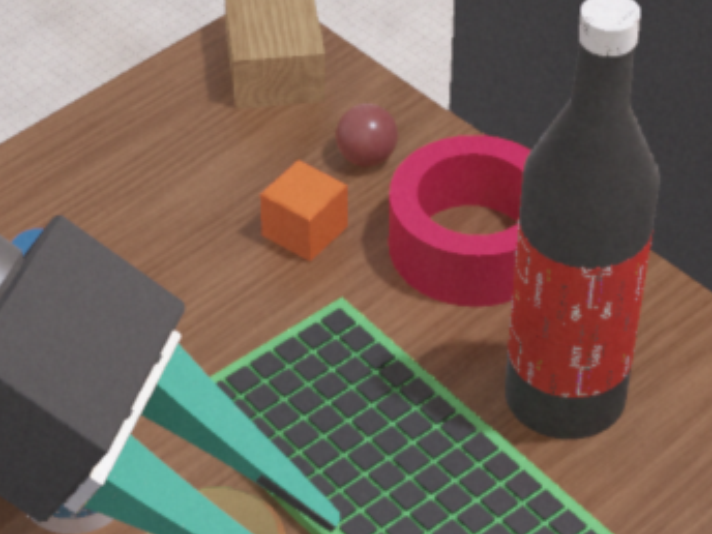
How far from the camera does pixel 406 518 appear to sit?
1206 millimetres

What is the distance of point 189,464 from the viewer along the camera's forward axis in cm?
125.5

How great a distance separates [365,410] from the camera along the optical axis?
1263mm

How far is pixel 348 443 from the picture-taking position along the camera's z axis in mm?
1245

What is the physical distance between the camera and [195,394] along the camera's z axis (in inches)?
32.60

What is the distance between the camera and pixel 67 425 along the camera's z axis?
2.474ft

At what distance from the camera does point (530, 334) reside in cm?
121.9

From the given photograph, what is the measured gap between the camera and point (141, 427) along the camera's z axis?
1276mm

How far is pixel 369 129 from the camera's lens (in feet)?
4.617
